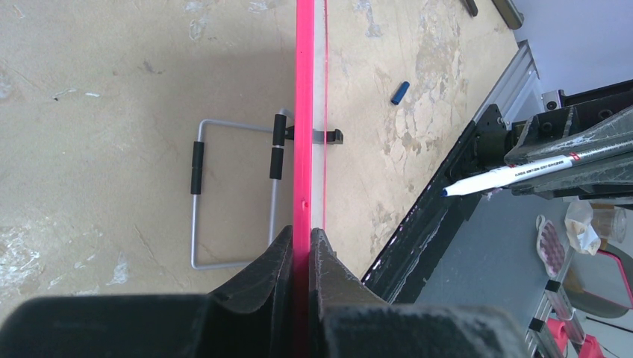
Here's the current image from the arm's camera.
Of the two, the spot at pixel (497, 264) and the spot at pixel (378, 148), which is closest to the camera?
spot at pixel (378, 148)

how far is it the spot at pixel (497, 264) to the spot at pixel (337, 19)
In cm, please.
56.8

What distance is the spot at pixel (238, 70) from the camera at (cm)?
34.3

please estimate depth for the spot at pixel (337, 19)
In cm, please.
41.3

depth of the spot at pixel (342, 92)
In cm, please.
42.2

